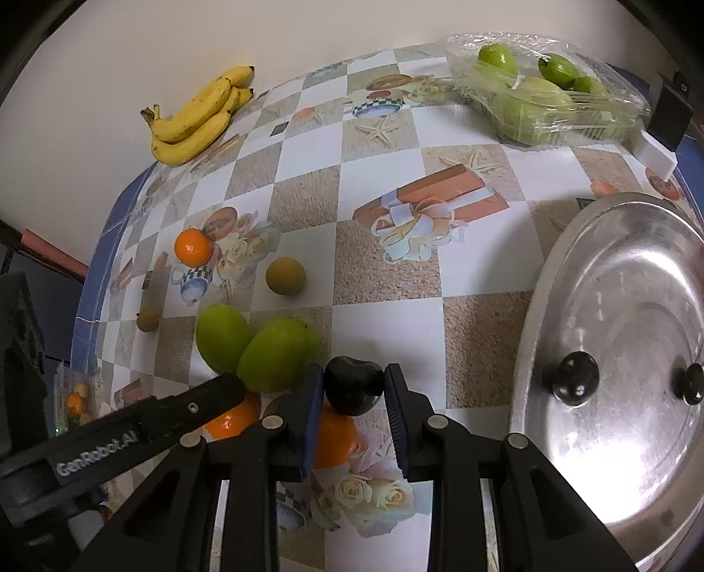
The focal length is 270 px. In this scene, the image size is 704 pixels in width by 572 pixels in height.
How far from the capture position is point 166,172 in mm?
363

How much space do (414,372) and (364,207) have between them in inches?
4.48

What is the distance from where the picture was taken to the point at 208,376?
0.186m

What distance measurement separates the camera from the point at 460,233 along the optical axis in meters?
0.151

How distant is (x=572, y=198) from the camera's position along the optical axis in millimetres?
128

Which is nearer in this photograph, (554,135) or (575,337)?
(575,337)

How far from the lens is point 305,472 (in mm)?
66

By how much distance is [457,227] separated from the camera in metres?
0.153

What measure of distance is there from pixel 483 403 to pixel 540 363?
0.122 ft

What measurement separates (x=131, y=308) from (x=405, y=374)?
343 millimetres

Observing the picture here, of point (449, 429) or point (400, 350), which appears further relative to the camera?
point (400, 350)

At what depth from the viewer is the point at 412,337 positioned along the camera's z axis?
0.144 m

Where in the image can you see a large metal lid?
(616, 307)

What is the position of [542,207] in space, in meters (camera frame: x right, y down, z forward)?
(0.125, -0.062, 0.136)

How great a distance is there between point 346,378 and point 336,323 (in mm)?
52

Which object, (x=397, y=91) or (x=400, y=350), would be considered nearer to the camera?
(x=400, y=350)

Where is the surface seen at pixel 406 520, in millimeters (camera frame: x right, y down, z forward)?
(31, 121, 111)

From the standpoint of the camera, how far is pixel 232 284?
204mm

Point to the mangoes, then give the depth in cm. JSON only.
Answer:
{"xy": [276, 354], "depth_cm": 13.5}
